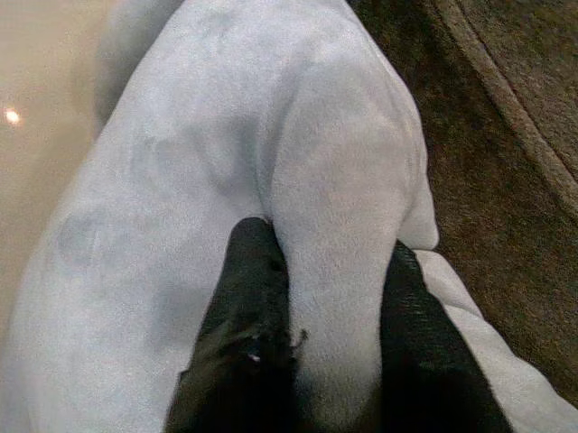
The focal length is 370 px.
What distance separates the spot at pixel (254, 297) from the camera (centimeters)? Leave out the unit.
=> 6
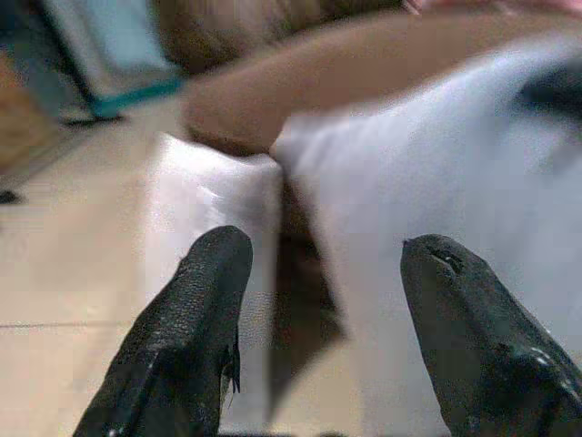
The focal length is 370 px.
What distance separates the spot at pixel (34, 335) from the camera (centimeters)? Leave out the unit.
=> 79
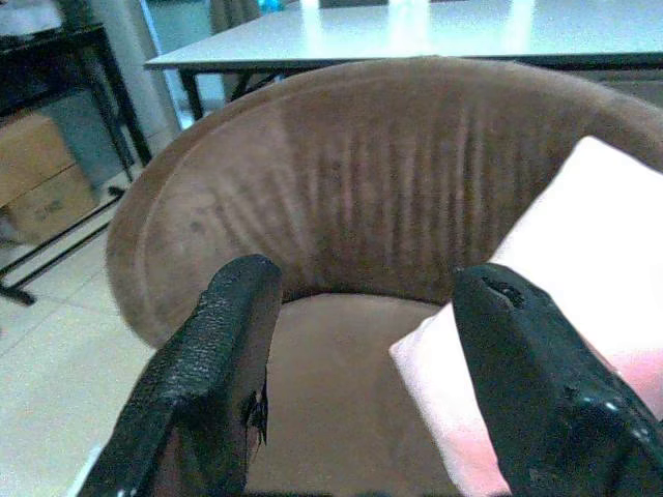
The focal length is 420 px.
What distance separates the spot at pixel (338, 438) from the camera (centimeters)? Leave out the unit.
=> 53
